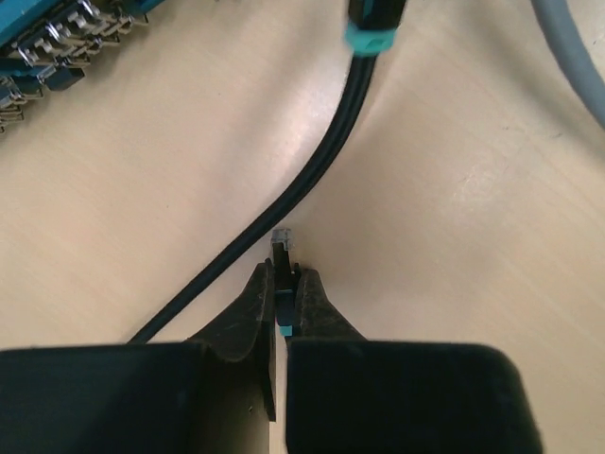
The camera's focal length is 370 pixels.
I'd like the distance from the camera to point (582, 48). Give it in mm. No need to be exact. ~101 mm
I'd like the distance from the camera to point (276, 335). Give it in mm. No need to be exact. ~109 mm
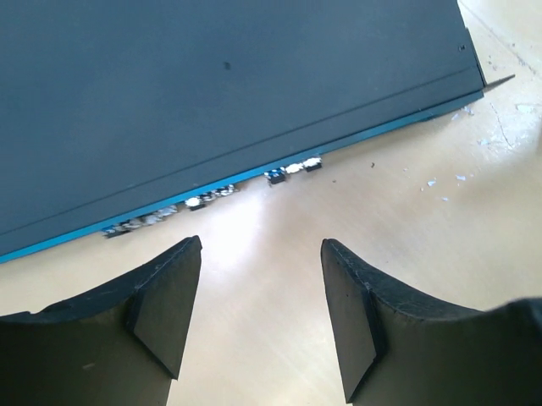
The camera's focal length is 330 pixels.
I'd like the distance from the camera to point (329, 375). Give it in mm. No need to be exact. ~276 mm
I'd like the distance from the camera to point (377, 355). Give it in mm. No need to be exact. ~75 mm
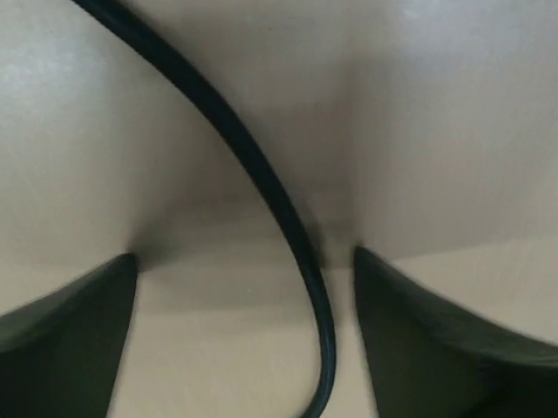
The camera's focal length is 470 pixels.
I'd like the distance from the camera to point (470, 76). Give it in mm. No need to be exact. ~113 mm
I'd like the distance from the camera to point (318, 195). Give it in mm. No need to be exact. ~134 mm
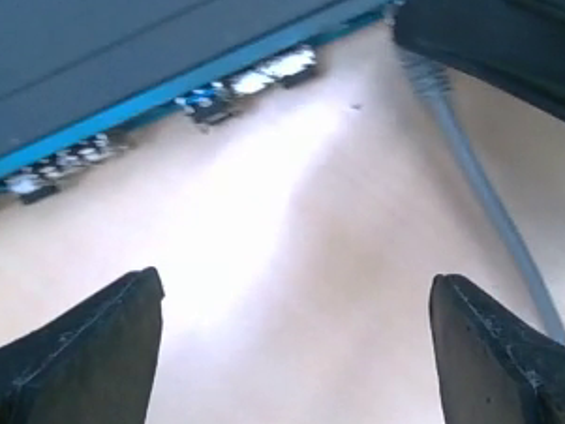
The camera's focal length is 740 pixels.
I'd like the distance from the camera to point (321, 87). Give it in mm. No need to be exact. ~249 mm
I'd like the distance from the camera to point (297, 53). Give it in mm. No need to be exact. ~226 mm
